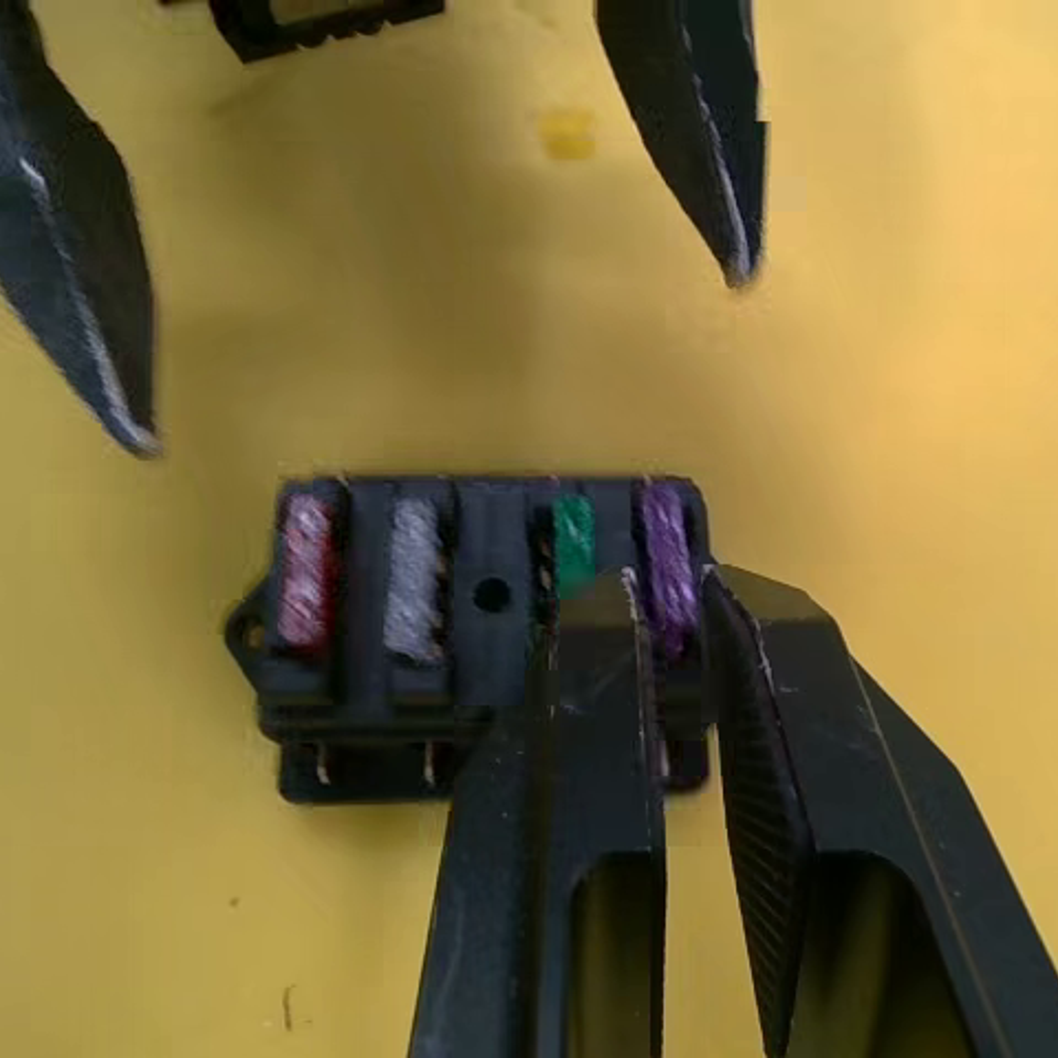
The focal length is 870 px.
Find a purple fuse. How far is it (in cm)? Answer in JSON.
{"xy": [671, 571], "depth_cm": 12.1}
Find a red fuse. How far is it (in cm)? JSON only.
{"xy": [309, 530], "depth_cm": 12.0}
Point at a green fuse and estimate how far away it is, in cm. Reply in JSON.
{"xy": [574, 519], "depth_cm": 12.4}
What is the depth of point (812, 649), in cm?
7.6
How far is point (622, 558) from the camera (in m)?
0.124
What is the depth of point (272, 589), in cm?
11.7
